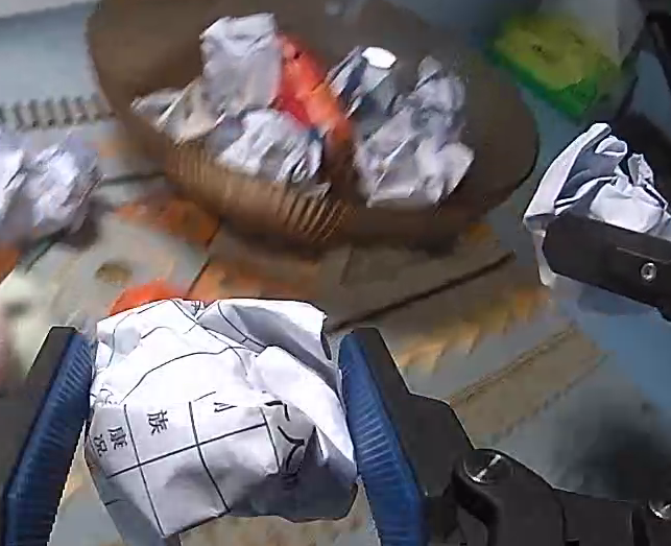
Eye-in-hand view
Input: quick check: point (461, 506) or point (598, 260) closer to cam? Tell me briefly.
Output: Point (461, 506) is closest.
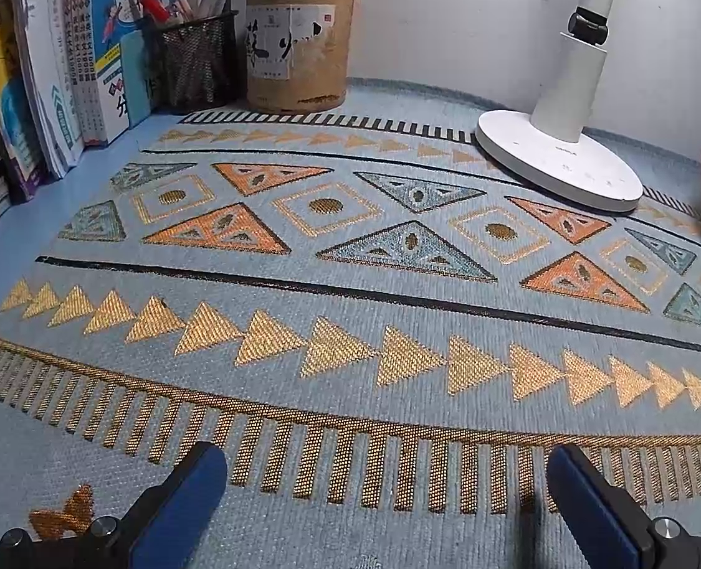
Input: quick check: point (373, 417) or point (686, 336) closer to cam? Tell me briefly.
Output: Point (373, 417) is closest.
